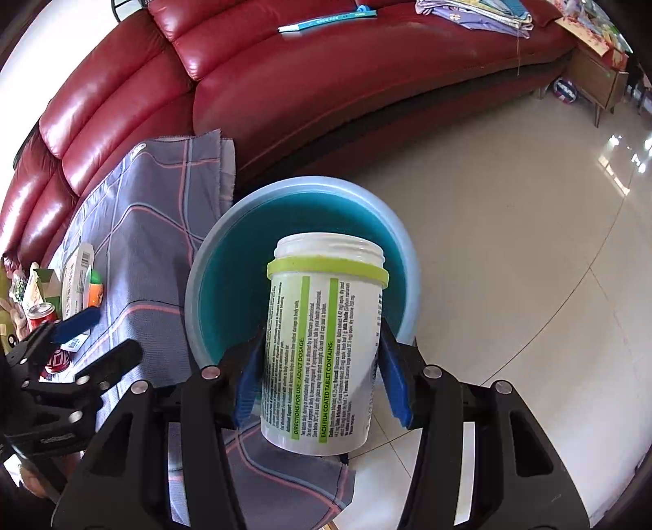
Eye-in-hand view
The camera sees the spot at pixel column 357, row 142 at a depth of 21 in.
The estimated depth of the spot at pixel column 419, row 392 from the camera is 3 in.
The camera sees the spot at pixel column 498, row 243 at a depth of 22 in.
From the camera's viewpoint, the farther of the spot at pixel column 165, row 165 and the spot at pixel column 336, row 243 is the spot at pixel column 165, row 165.
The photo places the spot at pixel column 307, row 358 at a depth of 3 in.
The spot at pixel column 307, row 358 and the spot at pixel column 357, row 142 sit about 22 in from each other.
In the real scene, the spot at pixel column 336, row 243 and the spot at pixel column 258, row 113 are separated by 17 in, point to point.
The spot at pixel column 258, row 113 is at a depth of 16 in.
